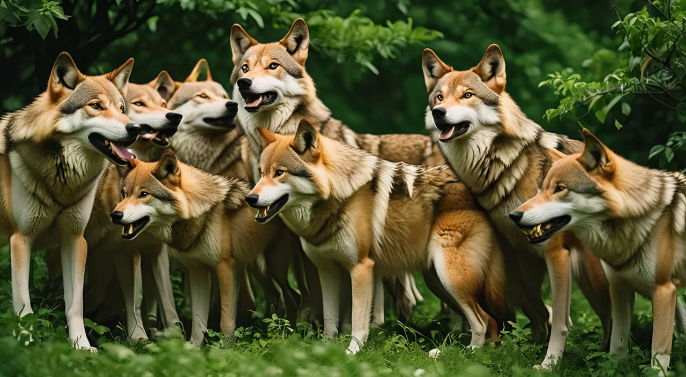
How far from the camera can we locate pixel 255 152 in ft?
49.5

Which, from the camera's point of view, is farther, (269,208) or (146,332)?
(146,332)

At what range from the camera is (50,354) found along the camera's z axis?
1077 cm

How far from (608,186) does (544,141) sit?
2.26m

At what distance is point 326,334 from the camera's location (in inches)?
559

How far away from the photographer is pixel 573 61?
26609mm

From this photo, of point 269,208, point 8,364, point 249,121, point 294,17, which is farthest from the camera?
point 294,17

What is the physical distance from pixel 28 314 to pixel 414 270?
3.86m

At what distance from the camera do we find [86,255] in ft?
44.4

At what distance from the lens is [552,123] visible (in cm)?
1867

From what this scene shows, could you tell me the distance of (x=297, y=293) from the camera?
1661cm

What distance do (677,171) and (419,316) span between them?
15.4 ft

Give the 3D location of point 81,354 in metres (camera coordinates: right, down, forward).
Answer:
(-1.89, 1.20, 11.13)

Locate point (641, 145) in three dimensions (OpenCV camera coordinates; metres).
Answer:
(3.56, -0.51, 18.41)

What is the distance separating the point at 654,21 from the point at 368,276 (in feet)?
11.1

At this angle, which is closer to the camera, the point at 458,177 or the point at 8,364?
the point at 8,364

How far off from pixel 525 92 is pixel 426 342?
10920 millimetres

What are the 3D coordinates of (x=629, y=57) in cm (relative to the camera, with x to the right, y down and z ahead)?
(262, -120, 1411)

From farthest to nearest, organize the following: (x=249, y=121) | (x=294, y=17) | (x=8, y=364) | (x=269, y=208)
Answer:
(x=294, y=17), (x=249, y=121), (x=269, y=208), (x=8, y=364)

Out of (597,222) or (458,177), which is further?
(458,177)

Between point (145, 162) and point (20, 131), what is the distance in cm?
145

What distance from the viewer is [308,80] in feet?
50.9

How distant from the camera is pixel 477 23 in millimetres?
26125
